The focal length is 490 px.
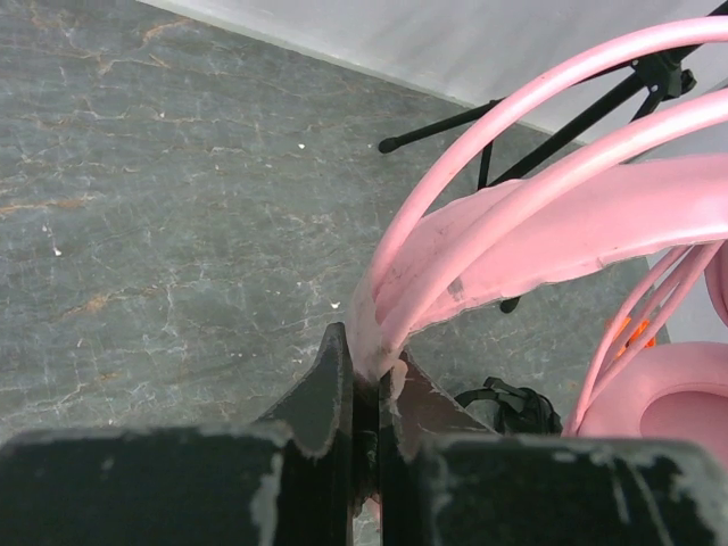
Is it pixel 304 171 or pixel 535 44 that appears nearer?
pixel 304 171

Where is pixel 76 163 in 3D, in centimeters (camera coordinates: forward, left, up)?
(47.4, 27.5, 10.5)

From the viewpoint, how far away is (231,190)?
53.7 centimetres

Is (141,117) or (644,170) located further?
(141,117)

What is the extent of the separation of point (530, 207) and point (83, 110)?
53.6cm

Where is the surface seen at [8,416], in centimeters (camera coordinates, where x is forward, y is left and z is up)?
(38.2, 27.4, -11.1)

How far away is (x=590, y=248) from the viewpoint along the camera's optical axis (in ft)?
0.32

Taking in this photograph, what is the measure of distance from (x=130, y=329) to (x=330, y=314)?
0.20 m

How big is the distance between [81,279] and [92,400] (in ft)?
0.35

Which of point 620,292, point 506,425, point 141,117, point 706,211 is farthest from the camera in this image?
point 620,292

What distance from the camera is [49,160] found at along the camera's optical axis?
0.46 m

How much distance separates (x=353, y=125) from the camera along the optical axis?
25.60 inches

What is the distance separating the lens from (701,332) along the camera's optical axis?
2.592 feet

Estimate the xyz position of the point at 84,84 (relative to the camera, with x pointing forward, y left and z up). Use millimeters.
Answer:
(505, 285, 192)

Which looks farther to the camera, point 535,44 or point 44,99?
point 535,44

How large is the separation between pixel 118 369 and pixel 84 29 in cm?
36.9

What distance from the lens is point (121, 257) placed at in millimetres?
461

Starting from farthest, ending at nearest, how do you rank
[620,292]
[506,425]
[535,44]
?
[620,292]
[535,44]
[506,425]

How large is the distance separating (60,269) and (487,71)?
632 mm

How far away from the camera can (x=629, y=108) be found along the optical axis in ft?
2.74

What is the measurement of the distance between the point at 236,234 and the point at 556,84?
0.45 metres

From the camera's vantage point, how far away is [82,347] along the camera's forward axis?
0.42m

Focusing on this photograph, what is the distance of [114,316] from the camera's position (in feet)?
1.44
